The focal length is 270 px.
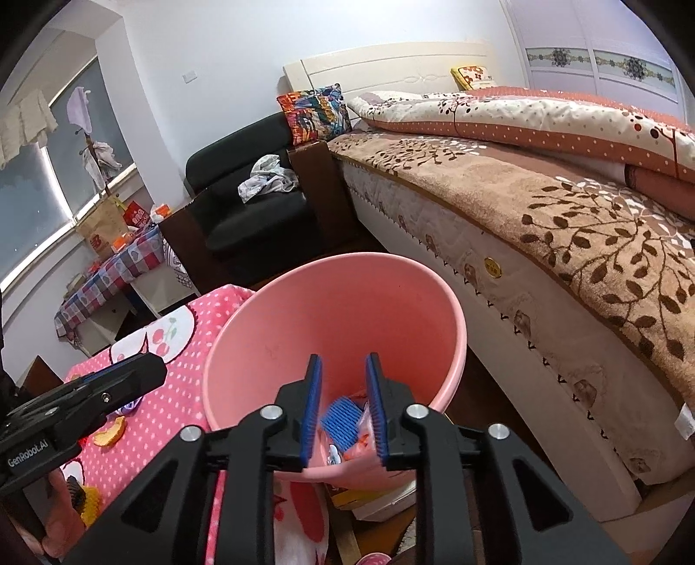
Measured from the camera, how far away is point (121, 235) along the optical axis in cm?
128.3

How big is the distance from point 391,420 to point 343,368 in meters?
0.277

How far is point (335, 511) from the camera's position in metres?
0.317

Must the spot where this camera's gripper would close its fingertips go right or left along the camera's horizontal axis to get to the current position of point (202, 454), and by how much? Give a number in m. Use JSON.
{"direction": "left", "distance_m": 0.043}

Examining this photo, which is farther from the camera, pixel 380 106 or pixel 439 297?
pixel 380 106

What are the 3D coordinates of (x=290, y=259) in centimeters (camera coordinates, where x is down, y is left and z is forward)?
(-18.0, 27.6, 131.5)

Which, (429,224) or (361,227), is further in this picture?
(361,227)

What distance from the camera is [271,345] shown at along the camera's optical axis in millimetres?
288

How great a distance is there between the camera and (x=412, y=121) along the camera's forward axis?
0.809 m

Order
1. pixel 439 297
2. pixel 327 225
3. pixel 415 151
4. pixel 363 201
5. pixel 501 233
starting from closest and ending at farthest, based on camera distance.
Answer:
pixel 439 297 < pixel 501 233 < pixel 415 151 < pixel 363 201 < pixel 327 225

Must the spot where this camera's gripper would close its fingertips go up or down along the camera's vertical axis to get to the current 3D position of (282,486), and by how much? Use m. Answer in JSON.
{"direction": "down", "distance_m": 0.168}

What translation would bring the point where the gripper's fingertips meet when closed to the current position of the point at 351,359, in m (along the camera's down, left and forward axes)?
(0.047, -0.006, 0.212)

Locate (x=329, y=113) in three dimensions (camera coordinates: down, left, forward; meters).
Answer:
(-1.077, 0.100, 1.319)

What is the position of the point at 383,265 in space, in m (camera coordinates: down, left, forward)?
(-0.029, -0.037, 0.263)

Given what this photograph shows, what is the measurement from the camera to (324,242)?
1311 mm

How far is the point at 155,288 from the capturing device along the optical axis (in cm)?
126.6

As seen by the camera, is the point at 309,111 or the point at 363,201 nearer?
the point at 363,201

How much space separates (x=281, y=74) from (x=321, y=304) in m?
1.835

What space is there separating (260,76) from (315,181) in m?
1.050

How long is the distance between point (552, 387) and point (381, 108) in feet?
4.113

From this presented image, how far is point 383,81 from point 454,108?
119.3 centimetres

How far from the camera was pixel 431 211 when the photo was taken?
0.535 metres

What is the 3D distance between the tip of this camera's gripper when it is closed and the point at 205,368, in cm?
15.3

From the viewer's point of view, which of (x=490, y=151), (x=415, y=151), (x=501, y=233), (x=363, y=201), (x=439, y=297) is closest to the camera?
(x=439, y=297)

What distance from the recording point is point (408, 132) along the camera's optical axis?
881mm

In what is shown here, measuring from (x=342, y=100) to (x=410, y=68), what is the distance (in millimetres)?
619

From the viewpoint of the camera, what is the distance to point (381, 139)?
0.920m
